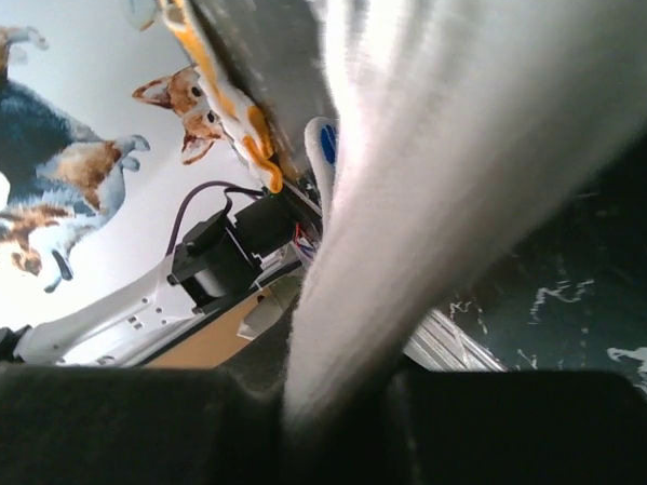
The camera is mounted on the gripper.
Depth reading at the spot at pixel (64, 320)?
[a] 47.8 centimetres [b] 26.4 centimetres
[a]
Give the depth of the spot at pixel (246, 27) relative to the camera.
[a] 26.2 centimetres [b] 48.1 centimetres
[a]
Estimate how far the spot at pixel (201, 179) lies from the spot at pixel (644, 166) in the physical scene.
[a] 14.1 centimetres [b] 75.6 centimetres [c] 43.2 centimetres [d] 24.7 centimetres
[b]
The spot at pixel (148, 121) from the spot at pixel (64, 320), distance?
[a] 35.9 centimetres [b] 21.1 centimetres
[a]
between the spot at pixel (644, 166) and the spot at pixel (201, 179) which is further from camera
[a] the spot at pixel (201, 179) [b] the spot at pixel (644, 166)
[a]
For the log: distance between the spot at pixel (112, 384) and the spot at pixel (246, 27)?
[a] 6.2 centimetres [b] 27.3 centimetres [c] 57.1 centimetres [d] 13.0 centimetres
[b]
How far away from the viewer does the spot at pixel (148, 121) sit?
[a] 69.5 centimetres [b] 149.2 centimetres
[a]
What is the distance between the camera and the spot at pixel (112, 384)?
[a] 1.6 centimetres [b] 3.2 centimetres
[b]
